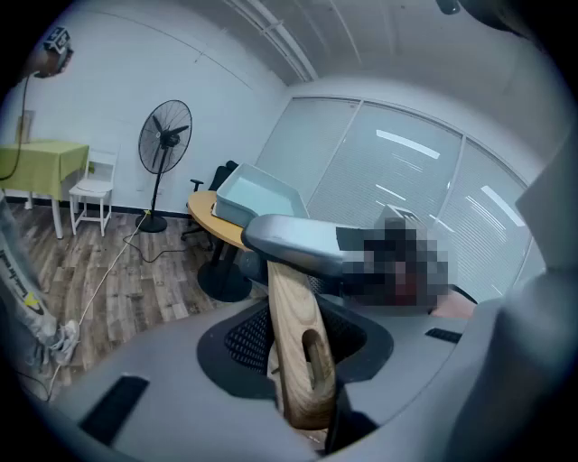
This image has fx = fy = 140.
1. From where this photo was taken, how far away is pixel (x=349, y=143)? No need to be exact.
4ft.
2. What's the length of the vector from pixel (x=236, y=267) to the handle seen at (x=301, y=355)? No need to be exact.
5ft.
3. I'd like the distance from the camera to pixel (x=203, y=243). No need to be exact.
5ft.
